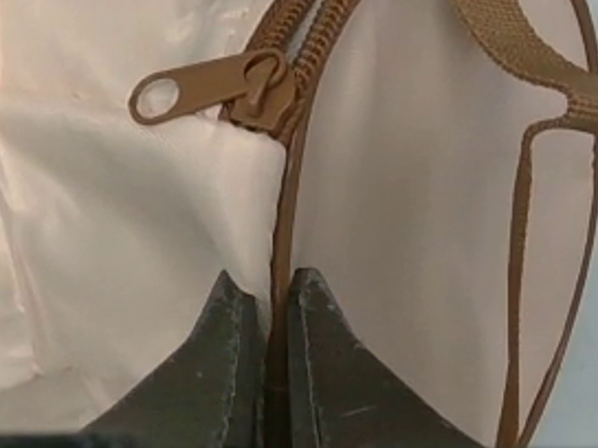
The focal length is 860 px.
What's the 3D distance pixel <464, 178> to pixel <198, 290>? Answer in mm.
68 mm

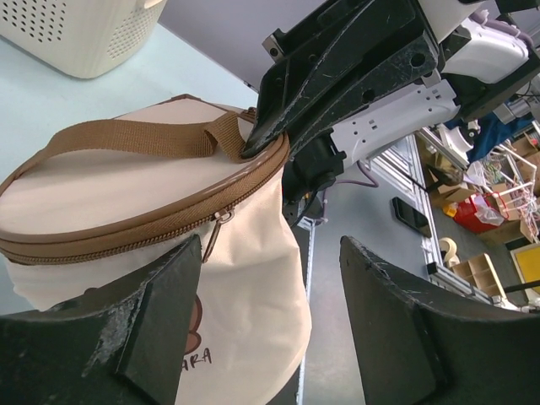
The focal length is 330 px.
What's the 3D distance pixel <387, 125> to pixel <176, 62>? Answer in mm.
410 mm

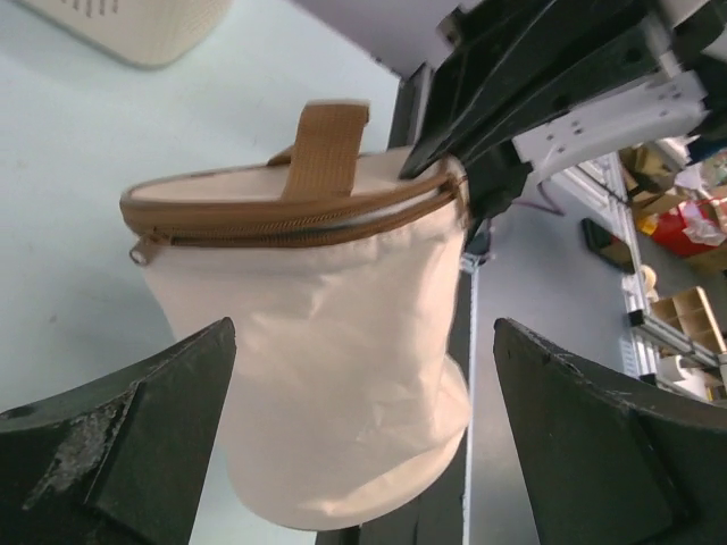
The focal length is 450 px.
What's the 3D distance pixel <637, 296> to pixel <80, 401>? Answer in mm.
959 mm

